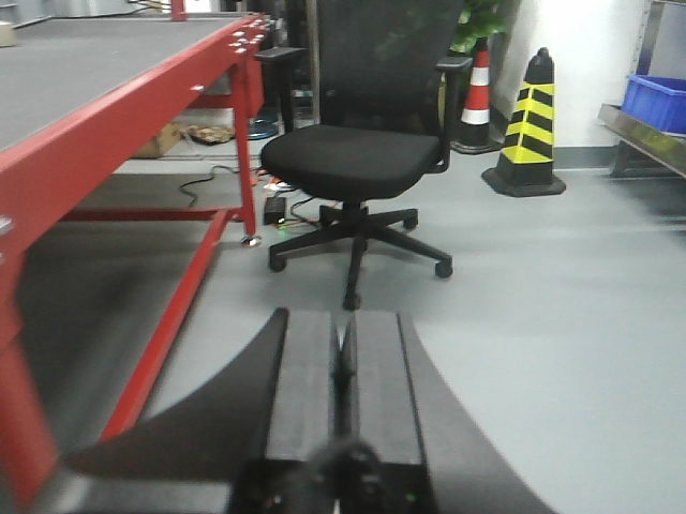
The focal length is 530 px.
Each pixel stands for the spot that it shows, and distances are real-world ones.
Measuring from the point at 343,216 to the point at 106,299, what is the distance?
2.616 feet

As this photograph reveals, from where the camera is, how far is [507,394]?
129.3 centimetres

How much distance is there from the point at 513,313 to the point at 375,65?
882mm

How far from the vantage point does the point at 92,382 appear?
1.348 m

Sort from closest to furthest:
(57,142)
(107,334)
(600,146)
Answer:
(57,142) → (107,334) → (600,146)

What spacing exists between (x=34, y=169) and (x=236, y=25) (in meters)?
1.263

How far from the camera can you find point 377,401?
88 mm

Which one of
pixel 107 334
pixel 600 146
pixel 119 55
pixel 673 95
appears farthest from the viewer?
pixel 600 146

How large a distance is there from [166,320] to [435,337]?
2.389 feet

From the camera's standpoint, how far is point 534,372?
1.361 metres

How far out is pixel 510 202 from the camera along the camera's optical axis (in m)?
2.282

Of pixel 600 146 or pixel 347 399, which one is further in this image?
pixel 600 146

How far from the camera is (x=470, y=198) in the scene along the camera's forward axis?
2.333m

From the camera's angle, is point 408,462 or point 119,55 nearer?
point 408,462

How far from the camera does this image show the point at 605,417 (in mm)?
1222

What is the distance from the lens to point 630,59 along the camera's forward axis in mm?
2315

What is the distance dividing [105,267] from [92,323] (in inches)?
13.58

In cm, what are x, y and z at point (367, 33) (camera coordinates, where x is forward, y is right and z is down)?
(170.5, 12.2, -64.0)

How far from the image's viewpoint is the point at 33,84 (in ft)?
2.992

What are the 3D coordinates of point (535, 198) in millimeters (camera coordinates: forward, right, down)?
(2308, 894, -151)

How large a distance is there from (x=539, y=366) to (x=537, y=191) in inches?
44.88

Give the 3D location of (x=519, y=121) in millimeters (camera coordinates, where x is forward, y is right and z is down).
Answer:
(2292, 819, -482)

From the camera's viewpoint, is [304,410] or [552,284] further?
[552,284]
